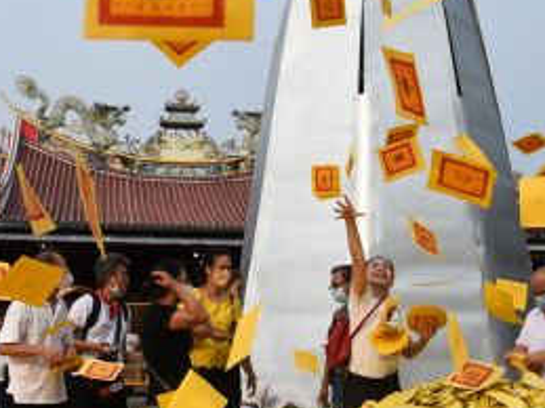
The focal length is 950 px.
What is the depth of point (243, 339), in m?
4.719
